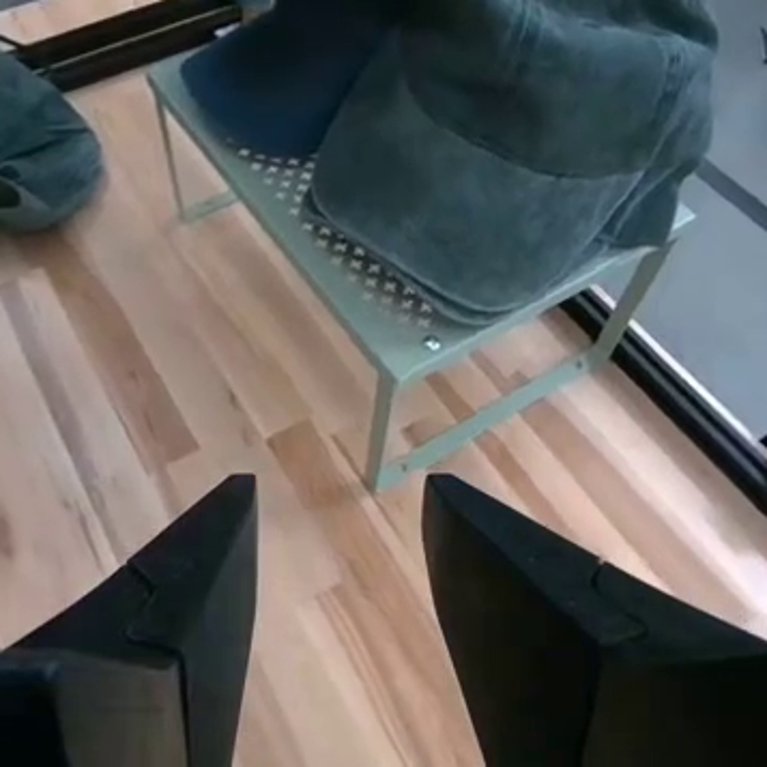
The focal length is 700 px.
- A vertical partition drawn in the image halfway between the blue hat near (x=273, y=76) and the grey hat near (x=516, y=142) splits the picture in two. Which part holds the grey hat near (x=516, y=142): left or right?
A. right
B. left
- A.
- Which edge of the grey hat near (x=516, y=142), left or right as the camera sees it, should a person grab to hold it at the end nearest the gripper?
A. right
B. left
- B.
